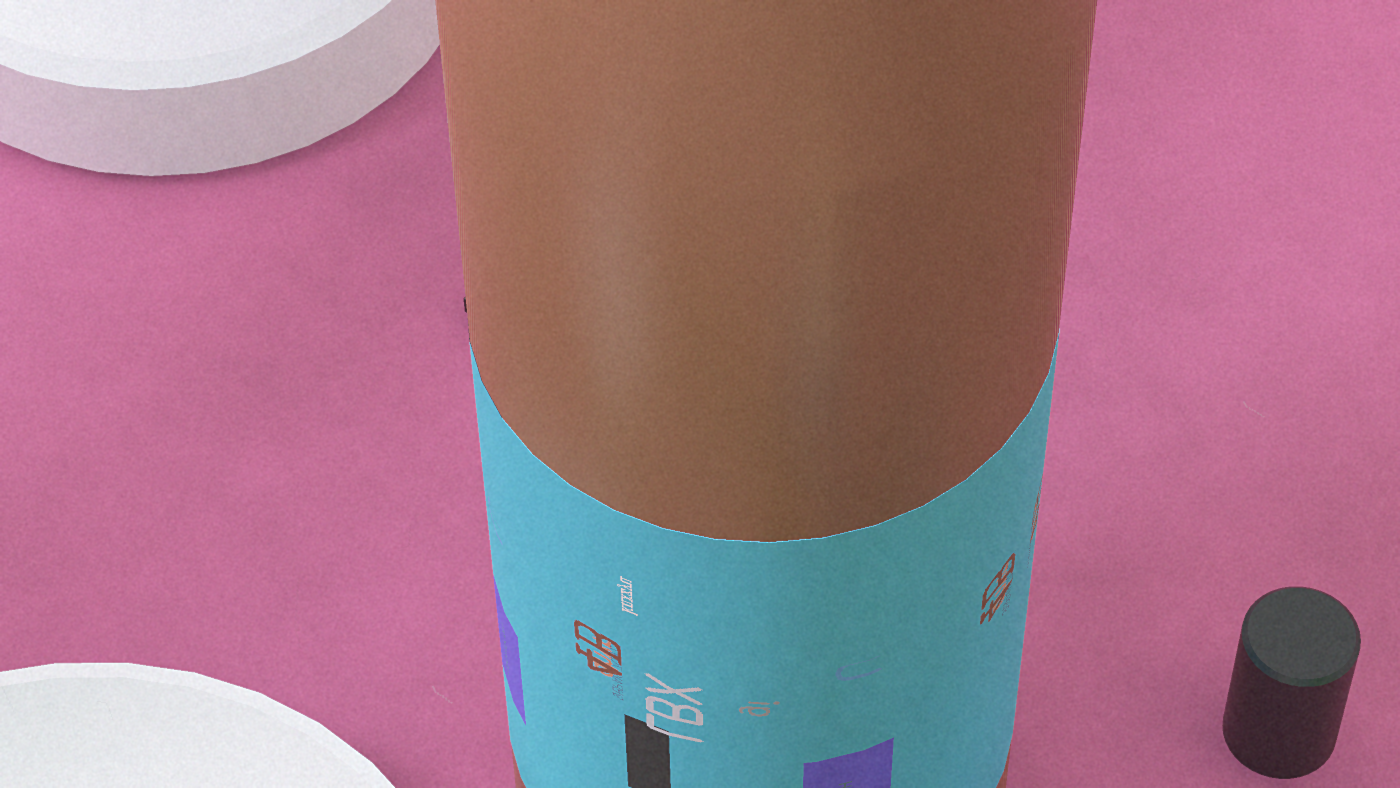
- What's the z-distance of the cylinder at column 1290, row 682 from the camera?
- 0.640 m.
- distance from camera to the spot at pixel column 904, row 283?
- 0.470 m.
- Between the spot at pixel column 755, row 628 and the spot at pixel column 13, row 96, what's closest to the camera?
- The spot at pixel column 755, row 628.
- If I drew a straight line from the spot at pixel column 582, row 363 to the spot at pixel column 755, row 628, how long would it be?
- 0.060 m.
